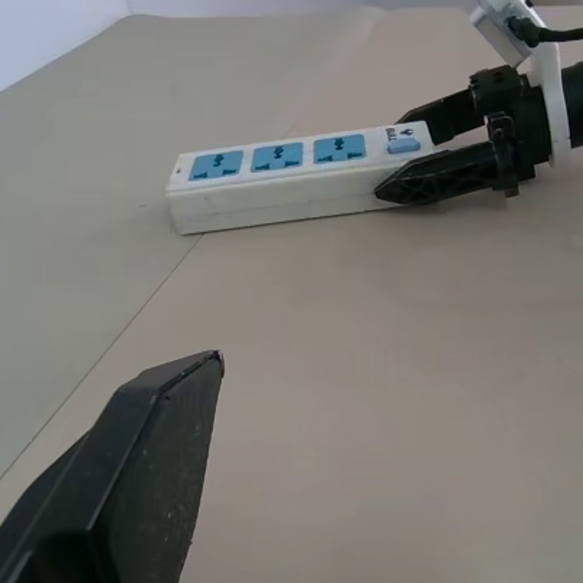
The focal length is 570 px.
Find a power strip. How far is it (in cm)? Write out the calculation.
Position in the image: (320, 176)
Edge pixels: (167, 197), (401, 165)
Size in pixels = sqrt((401 - 167)**2 + (197 - 165)**2) = 236 px
Physical size ~ 15.2 cm
Depth = focal length * physical size / size in pixels = 570 * 15.2 / 236 = 36.7 cm
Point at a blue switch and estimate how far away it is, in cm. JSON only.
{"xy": [403, 146], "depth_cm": 36.0}
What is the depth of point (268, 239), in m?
0.378
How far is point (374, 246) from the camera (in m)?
0.355
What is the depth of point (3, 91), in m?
0.669
